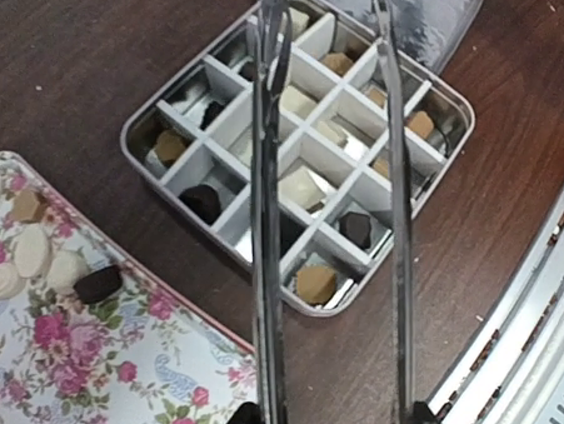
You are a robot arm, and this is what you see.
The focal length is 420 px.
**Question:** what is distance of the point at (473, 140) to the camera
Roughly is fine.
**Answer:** 325 mm

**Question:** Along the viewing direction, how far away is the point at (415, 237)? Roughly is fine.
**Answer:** 304 mm

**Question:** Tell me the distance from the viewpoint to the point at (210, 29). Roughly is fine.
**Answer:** 346 mm

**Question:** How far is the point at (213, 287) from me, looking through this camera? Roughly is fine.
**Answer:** 292 mm

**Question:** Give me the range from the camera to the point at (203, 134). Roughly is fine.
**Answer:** 266 mm

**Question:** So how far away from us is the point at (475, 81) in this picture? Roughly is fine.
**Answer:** 340 mm

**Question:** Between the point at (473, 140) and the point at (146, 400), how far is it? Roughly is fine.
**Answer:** 324 mm

